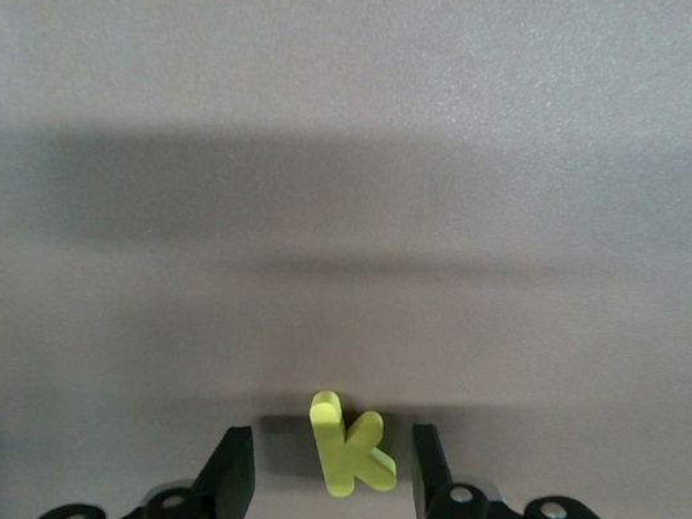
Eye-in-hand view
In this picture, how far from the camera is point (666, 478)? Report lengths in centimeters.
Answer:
about 16.0 centimeters
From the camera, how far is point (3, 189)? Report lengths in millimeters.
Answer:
about 146 millimeters
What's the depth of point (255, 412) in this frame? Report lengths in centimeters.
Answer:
about 16.0 centimeters
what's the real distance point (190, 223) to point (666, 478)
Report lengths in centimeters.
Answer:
about 17.1 centimeters
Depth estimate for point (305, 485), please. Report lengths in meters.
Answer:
about 0.166 meters
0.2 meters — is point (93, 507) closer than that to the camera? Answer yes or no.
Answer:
yes
